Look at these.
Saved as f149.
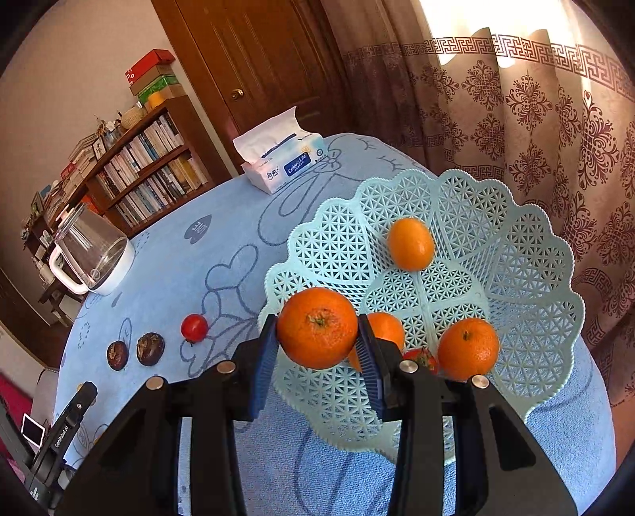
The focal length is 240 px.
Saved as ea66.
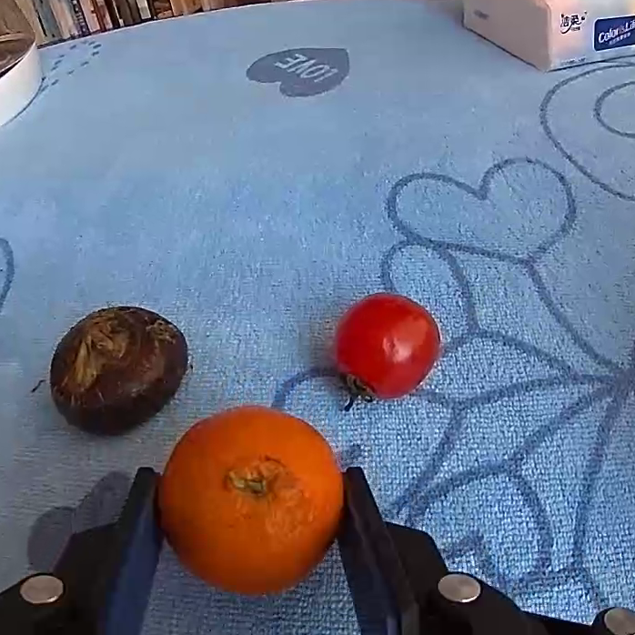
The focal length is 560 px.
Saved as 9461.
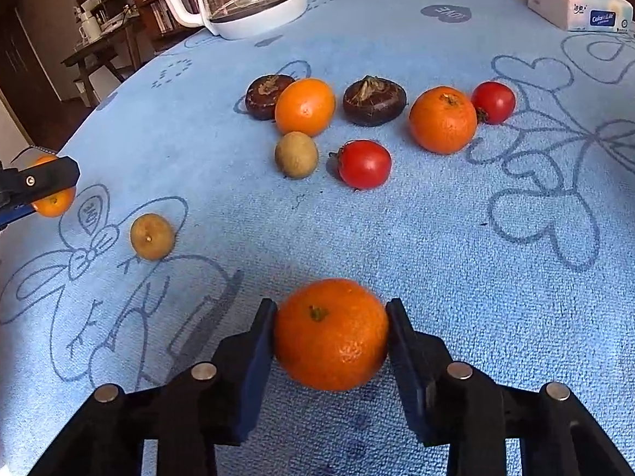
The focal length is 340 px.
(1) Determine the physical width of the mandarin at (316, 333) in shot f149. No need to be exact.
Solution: My estimate is 0.04 m.
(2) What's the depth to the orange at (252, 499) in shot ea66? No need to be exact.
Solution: Around 0.10 m.
